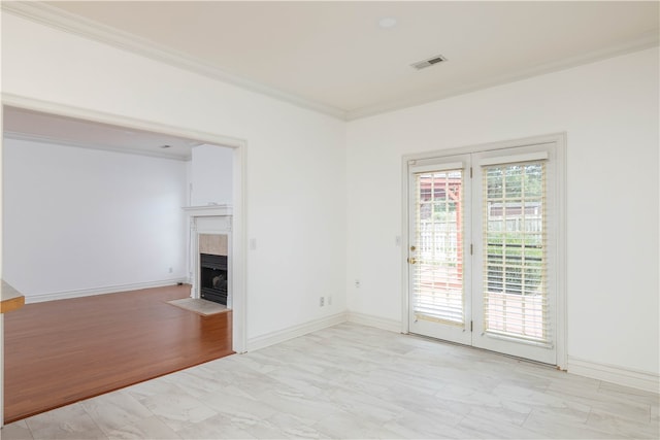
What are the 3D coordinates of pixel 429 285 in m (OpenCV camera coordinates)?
(1.17, 0.77, 4.43)

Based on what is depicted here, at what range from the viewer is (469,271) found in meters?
4.09

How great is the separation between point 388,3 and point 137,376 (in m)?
3.69

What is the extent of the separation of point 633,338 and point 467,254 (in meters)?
1.54

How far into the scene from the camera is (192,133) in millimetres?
3557

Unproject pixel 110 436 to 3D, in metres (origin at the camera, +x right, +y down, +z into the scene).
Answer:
(-1.41, 1.40, 2.44)

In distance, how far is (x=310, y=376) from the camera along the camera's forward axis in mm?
3379

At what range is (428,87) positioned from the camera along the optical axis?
165 inches

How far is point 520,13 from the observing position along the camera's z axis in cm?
271

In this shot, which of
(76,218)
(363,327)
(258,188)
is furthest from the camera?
(76,218)

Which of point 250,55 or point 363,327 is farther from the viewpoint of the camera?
point 363,327

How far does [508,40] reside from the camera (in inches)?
123

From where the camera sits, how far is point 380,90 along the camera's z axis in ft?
14.1

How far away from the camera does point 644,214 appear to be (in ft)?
10.2

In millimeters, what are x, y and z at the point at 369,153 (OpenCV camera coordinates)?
(528, -891, 5020)

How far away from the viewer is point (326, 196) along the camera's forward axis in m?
4.98

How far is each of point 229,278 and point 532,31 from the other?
5.14 metres

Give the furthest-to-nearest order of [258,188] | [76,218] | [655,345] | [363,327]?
1. [76,218]
2. [363,327]
3. [258,188]
4. [655,345]

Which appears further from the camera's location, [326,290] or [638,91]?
[326,290]

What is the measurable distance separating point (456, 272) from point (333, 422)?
226 centimetres

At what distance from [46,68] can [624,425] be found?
15.6 ft

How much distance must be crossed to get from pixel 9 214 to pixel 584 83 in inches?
319
